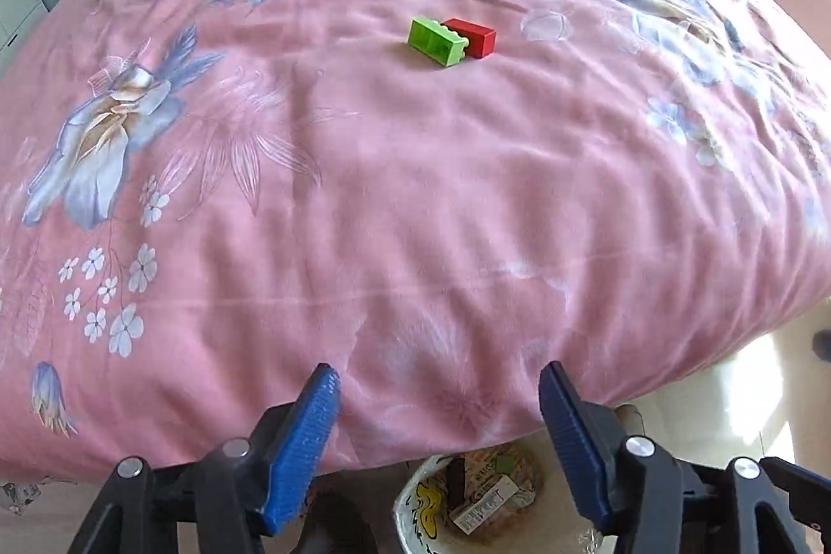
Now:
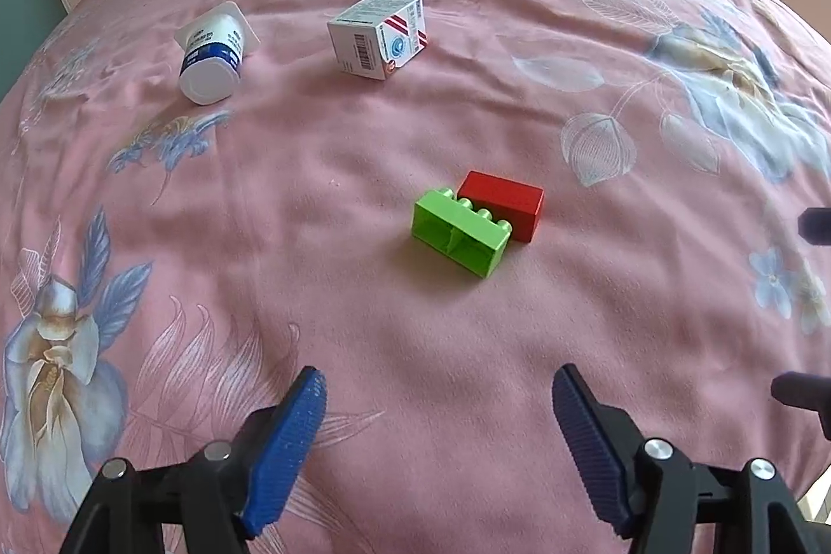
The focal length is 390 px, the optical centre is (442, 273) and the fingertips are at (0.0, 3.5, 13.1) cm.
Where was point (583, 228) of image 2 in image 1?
[520, 57]
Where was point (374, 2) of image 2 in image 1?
out of view
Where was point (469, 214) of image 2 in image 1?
[443, 29]
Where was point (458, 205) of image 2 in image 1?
[438, 26]
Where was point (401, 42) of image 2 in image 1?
out of view
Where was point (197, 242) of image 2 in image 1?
[264, 42]
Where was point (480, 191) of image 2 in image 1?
[455, 24]
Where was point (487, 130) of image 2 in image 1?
[474, 9]
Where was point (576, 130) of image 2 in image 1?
[534, 16]
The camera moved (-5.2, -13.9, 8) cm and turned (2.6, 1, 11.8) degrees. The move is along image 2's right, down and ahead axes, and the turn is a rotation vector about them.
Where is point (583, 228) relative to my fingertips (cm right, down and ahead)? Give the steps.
Same point in image 1: (520, 57)
Lens distortion: too large to triangulate
Estimated depth ≈ 19.0 cm
Right of the camera ≈ 7.2 cm
Down from the camera ≈ -2.3 cm
From the fingertips = (right, down, depth) - fingertips = (7.2, -2.3, 19.0) - (0.0, 3.5, 13.1) = (7.2, -5.8, 5.9) cm
Between the fingers? no
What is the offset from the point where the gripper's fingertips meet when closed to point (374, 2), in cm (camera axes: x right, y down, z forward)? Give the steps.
Same point in image 1: out of view, so can't triangulate
Estimated depth ≈ 22.8 cm
Right of the camera ≈ -4.9 cm
Down from the camera ≈ -19.5 cm
From the fingertips = (right, down, depth) - fingertips = (-4.9, -19.5, 22.8) - (0.0, 3.5, 13.1) = (-4.9, -23.0, 9.7) cm
Between the fingers? no
